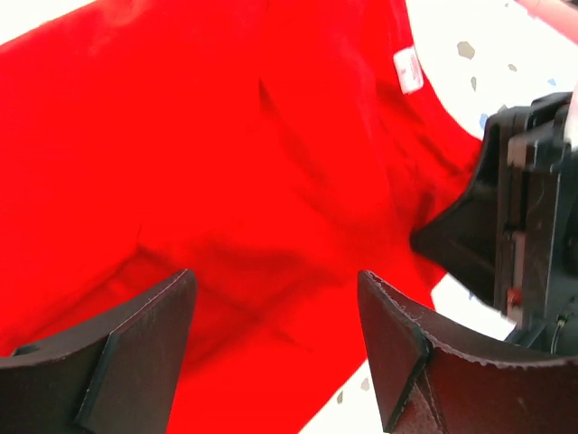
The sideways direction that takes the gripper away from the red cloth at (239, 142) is right.
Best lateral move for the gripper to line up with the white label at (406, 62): right.
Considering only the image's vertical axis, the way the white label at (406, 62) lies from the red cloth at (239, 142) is up.
